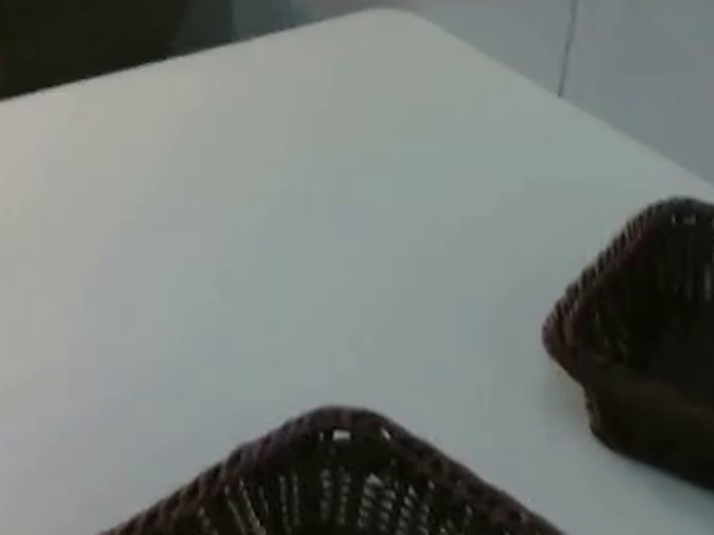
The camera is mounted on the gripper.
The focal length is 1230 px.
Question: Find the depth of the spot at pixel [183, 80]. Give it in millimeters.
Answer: 1001 mm, roughly.

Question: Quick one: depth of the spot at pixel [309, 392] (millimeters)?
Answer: Depth: 693 mm.

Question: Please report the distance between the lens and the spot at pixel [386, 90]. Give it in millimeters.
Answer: The spot at pixel [386, 90] sits about 1004 mm away.

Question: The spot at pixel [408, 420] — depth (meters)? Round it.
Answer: Approximately 0.68 m.

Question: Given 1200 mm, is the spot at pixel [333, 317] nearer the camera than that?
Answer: yes

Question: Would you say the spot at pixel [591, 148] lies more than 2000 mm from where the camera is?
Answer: no

